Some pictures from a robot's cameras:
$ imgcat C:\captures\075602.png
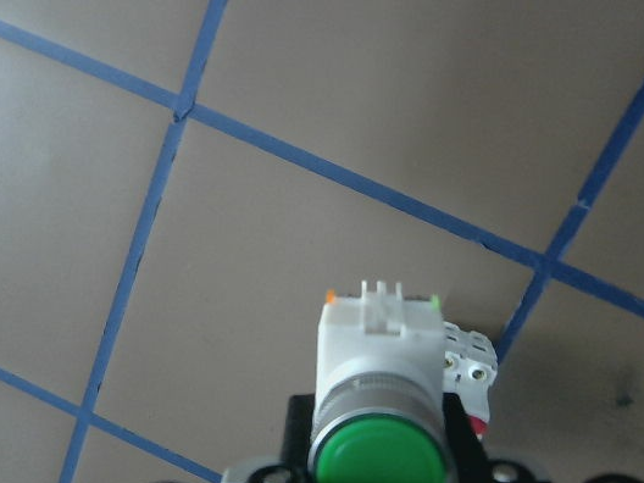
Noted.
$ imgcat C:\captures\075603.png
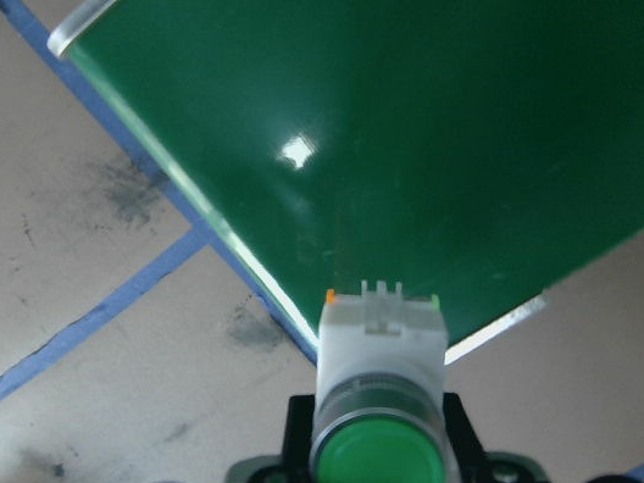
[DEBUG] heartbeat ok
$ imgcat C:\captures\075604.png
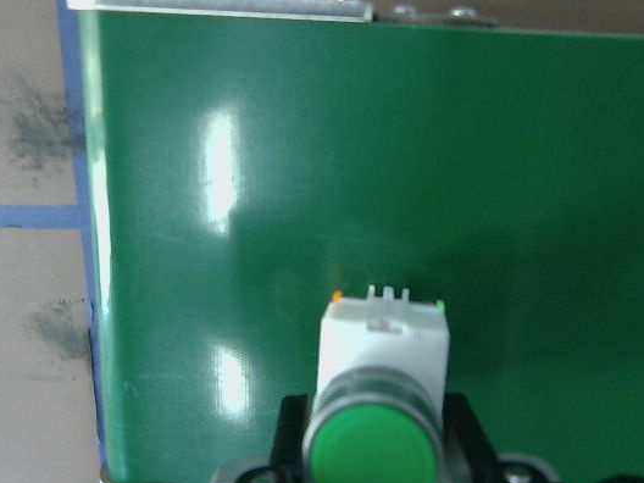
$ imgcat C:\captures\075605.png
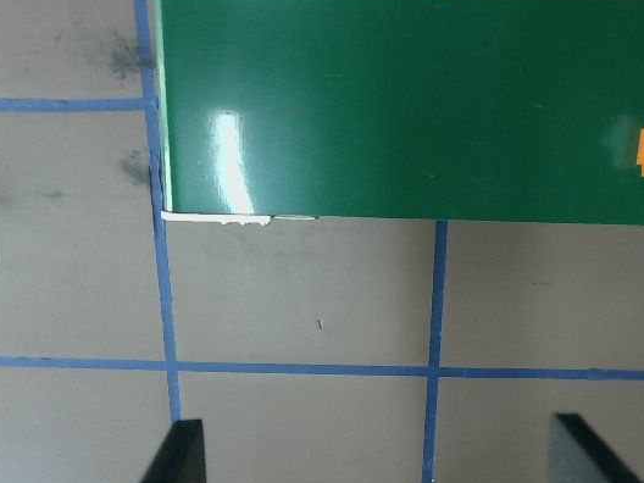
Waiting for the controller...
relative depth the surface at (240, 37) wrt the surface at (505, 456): -0.166 metres
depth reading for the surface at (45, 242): 0.500 metres
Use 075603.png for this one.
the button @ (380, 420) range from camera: 0.106 metres
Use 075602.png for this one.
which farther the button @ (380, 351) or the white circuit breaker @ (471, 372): the white circuit breaker
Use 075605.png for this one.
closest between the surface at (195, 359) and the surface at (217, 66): the surface at (217, 66)
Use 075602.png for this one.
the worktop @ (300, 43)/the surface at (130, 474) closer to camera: the worktop @ (300, 43)
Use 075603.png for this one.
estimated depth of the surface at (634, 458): 0.294 metres
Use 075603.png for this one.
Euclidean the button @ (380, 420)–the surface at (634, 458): 0.254 metres
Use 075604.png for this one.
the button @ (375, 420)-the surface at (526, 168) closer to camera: the button @ (375, 420)
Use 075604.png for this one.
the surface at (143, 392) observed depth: 0.179 metres
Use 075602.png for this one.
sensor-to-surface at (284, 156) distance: 0.339 metres
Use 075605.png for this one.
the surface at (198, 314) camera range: 0.512 metres
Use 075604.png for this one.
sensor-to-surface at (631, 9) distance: 0.204 metres
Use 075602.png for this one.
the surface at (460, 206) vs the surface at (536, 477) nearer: the surface at (536, 477)
